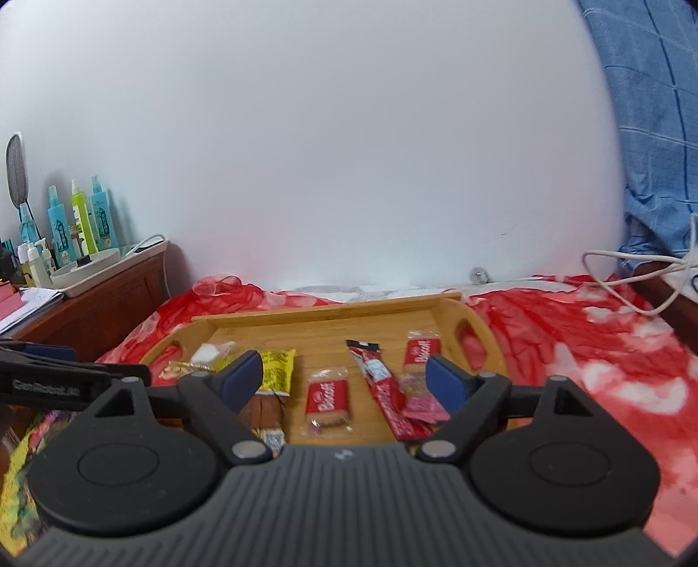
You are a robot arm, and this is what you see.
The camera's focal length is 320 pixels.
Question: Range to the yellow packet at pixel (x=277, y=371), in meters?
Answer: approximately 0.297 m

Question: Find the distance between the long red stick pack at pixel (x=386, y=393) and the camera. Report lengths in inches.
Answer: approximately 9.7 in

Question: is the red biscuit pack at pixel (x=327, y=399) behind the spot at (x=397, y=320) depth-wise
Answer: no

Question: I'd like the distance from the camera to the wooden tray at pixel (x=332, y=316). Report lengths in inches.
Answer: approximately 16.7 in

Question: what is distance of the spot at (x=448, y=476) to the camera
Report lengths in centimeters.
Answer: approximately 4.8 cm

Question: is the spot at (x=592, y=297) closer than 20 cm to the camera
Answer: no

